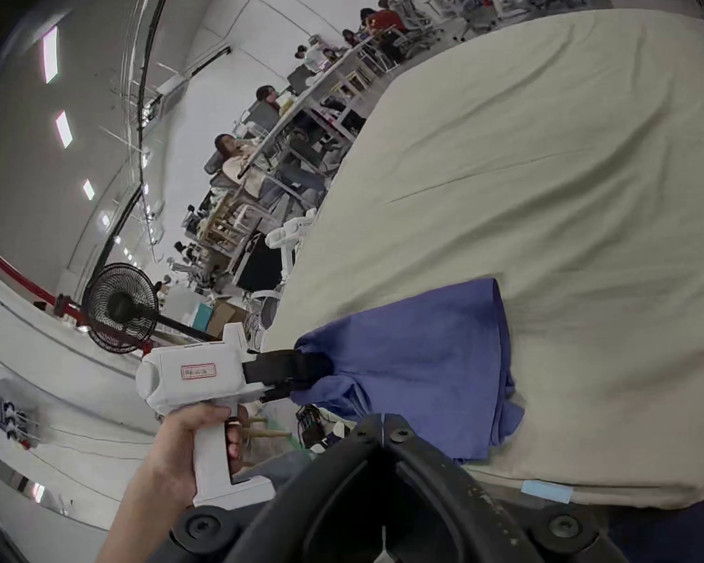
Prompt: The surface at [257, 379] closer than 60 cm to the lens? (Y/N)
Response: Y

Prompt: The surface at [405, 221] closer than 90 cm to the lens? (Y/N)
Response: Y

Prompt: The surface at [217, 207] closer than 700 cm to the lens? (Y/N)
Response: Y

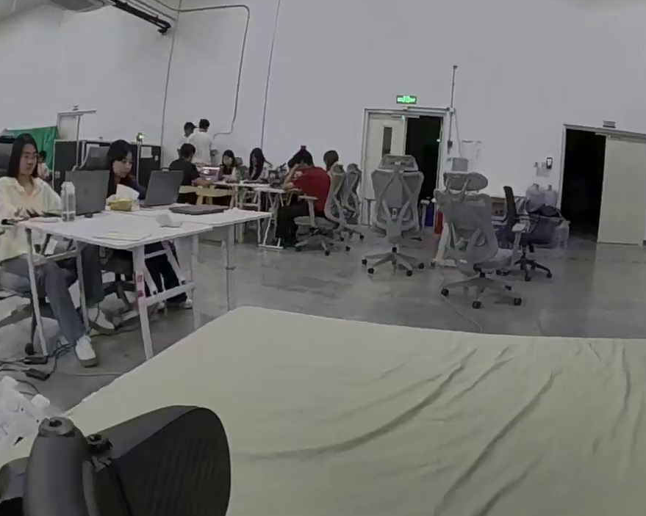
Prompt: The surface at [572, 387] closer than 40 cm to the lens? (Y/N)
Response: N

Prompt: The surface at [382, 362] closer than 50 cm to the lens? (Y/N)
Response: N

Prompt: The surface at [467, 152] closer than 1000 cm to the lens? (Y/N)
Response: Y

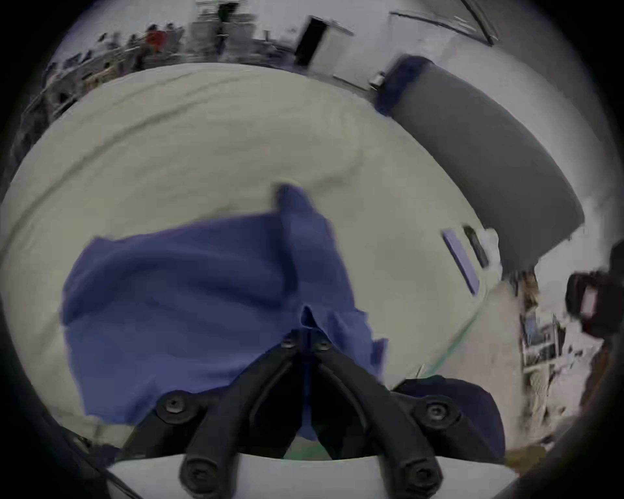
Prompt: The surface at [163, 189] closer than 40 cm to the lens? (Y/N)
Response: Y

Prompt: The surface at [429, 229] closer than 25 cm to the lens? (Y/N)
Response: N

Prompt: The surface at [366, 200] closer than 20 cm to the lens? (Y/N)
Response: N

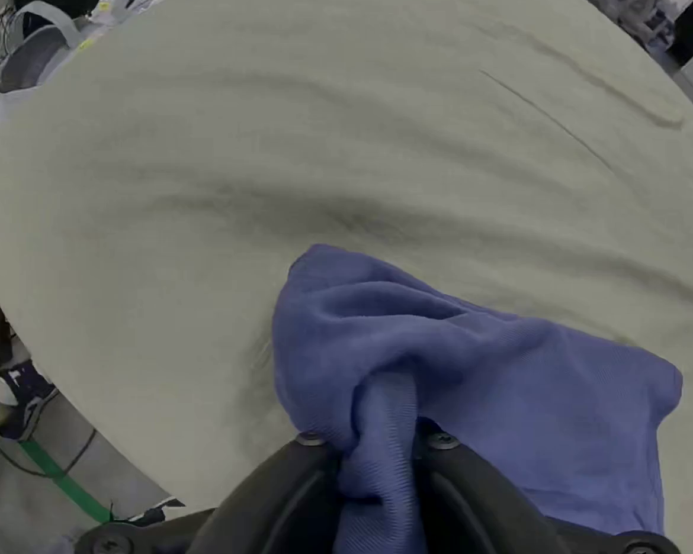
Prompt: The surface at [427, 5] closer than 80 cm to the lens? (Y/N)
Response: Y

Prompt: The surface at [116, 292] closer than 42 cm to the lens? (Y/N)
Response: Y

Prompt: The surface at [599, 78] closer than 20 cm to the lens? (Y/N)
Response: N

